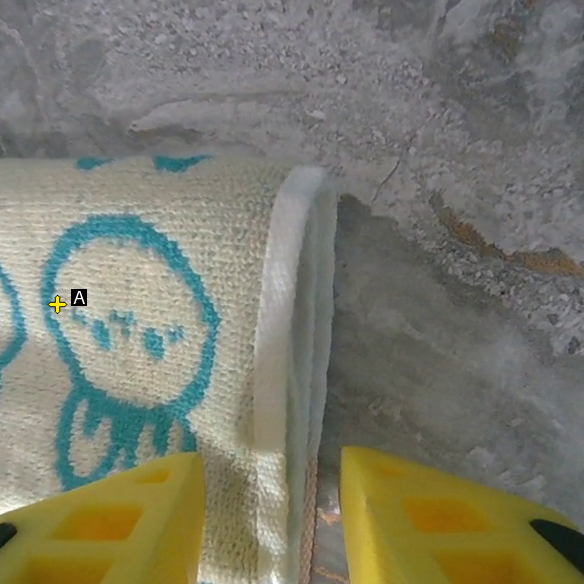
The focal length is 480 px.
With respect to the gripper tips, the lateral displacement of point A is 5.1 cm left.
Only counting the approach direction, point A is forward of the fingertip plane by 3.2 cm.
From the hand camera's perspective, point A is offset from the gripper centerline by 2.1 cm up.
